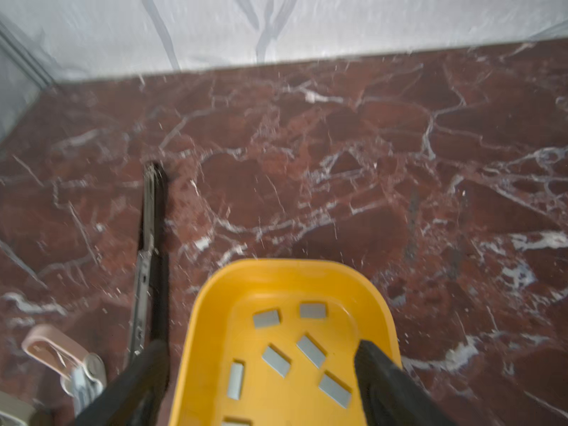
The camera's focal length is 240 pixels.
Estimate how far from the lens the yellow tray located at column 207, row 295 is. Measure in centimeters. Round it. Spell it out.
Twenty-one centimetres
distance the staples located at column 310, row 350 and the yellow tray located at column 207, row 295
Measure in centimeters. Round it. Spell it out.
Eleven centimetres
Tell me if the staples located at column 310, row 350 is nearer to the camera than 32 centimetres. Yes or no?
Yes
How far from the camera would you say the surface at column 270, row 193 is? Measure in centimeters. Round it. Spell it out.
Thirty-four centimetres
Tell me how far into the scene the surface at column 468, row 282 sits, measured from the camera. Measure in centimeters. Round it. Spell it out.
Twenty-six centimetres
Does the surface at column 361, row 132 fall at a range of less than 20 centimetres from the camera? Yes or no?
No
